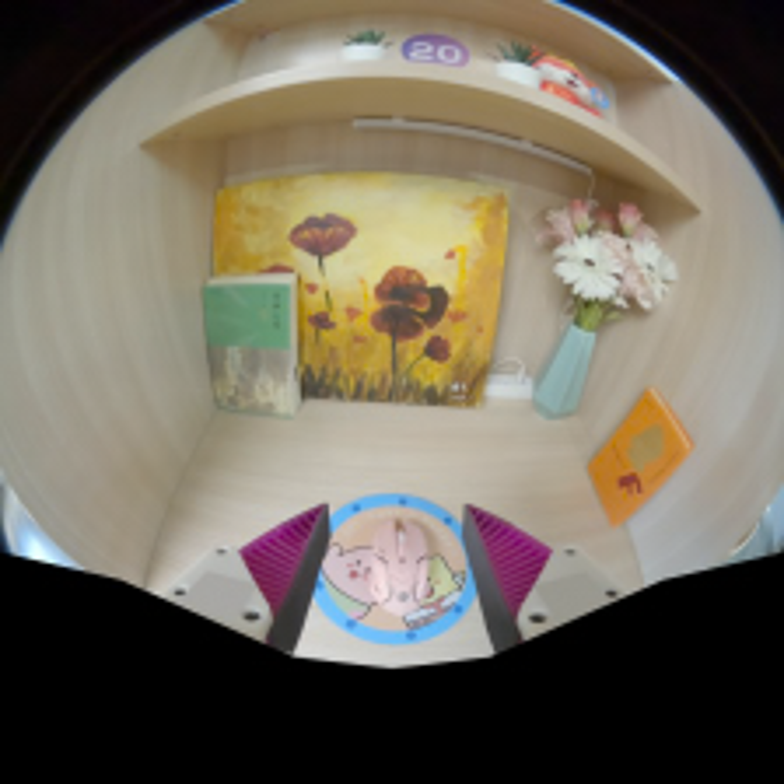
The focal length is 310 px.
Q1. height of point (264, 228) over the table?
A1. 31.1 cm.

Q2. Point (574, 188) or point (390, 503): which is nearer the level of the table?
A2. Point (390, 503).

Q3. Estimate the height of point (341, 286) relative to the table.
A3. 21.1 cm.

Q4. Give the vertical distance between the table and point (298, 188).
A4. 37.4 cm.

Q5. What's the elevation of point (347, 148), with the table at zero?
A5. 44.5 cm.

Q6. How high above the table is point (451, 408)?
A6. 0.0 cm.

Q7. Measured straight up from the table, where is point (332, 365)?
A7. 7.4 cm.

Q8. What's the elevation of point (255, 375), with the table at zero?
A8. 7.8 cm.

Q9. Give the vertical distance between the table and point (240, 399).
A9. 2.8 cm.

